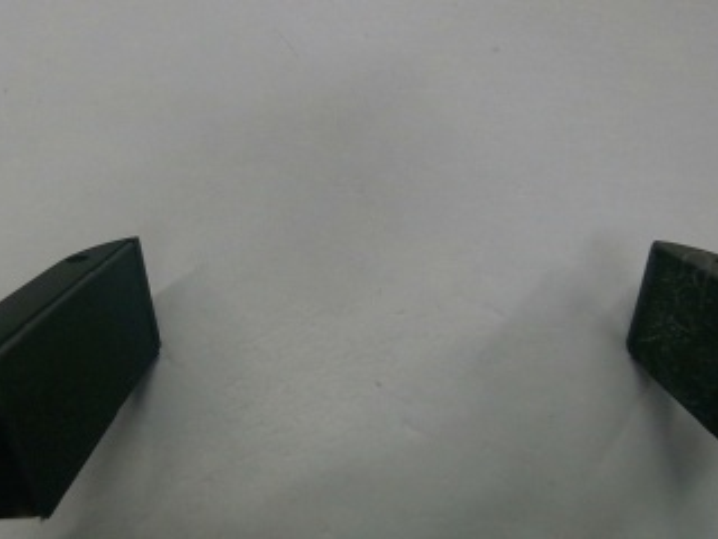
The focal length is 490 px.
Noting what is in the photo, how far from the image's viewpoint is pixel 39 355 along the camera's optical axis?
0.069 meters

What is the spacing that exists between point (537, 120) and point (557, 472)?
97 mm

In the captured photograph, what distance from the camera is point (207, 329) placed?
0.417 feet

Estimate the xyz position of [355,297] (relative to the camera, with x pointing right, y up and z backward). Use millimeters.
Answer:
(-1, -7, -130)

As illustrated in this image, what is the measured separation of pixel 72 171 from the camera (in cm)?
13.6

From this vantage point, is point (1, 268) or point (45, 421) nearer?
point (45, 421)

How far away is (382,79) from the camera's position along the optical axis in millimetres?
145

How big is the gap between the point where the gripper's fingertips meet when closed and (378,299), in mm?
20

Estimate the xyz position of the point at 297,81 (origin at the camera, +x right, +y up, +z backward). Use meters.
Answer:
(-0.018, 0.056, -0.144)

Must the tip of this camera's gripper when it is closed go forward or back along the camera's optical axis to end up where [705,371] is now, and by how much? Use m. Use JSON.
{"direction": "back", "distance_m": 0.028}

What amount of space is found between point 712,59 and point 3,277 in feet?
0.708

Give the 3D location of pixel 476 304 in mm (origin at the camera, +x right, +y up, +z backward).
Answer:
(31, -9, -129)

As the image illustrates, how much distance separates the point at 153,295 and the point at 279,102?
6.5 cm

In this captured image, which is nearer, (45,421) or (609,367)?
(45,421)

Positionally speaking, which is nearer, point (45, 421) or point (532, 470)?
point (45, 421)

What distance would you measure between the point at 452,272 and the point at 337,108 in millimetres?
58

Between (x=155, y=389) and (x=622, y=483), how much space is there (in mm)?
119

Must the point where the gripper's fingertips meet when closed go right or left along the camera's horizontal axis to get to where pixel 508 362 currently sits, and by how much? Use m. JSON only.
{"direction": "right", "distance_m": 0.029}

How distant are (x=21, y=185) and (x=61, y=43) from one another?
4.6cm

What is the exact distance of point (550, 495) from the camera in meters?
0.119

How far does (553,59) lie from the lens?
5.87 inches

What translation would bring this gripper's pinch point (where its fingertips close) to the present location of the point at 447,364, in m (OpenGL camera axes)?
(0.013, -0.023, -0.014)

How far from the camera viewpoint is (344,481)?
11.8cm

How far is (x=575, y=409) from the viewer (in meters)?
0.123

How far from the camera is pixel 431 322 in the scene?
0.128 m
